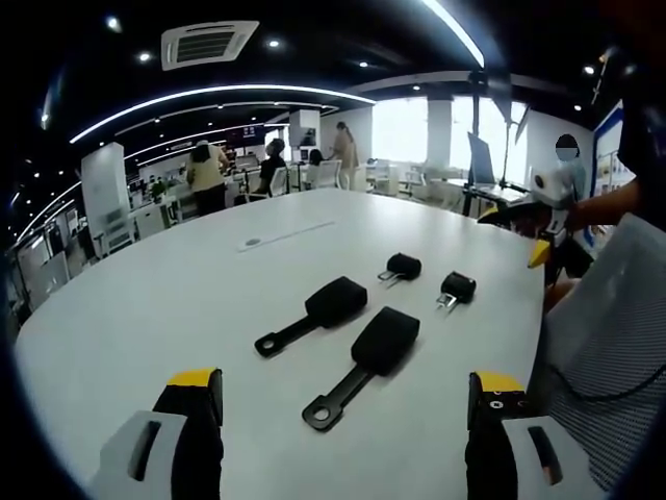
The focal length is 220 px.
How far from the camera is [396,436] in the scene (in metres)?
0.14

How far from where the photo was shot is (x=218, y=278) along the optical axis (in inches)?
14.12

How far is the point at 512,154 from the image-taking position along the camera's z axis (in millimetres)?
2559

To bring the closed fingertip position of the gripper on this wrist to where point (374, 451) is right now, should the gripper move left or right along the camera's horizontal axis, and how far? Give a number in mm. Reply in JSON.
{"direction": "right", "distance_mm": 22}

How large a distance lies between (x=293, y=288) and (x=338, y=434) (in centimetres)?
23.2

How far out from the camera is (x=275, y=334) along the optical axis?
242 mm

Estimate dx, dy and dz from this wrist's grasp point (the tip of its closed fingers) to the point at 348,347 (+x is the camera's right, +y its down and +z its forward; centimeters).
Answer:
(0.2, 3.2, 12.3)

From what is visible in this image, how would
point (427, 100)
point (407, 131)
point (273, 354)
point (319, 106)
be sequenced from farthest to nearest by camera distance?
point (319, 106)
point (407, 131)
point (427, 100)
point (273, 354)

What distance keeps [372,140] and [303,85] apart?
2.16m

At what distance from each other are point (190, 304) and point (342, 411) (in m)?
0.28

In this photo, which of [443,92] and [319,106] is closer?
[443,92]

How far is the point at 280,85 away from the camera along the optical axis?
3.27m

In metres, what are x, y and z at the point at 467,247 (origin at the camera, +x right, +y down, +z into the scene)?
(0.300, -0.048, 0.471)

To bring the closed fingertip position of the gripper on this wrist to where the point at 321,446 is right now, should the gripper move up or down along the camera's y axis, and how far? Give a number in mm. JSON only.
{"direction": "down", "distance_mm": 90}

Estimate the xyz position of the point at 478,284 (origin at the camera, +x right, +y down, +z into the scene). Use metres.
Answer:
(0.237, 0.031, 0.335)

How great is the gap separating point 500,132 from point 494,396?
4.42 meters

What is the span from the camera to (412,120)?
3.88 m

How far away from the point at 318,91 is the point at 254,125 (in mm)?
2454

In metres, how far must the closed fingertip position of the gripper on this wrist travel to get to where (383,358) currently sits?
0.09

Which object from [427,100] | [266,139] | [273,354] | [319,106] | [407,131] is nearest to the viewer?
[273,354]

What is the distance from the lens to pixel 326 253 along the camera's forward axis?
0.45m

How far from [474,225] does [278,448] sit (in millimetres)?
737

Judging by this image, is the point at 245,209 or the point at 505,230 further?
the point at 245,209

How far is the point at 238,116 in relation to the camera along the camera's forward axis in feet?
14.84

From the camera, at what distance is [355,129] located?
4988mm

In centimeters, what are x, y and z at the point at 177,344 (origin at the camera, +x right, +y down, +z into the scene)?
(-21.8, 10.1, 21.7)

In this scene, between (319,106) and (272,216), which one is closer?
(272,216)
